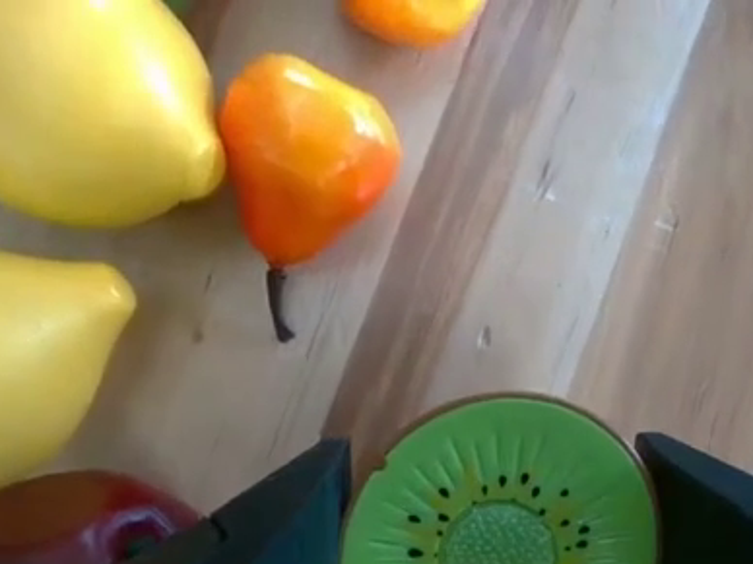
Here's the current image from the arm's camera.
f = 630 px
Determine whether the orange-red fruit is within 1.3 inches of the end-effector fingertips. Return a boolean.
false
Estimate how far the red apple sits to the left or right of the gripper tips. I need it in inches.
left: 2.7 inches
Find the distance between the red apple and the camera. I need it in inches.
roughly 3.5 inches
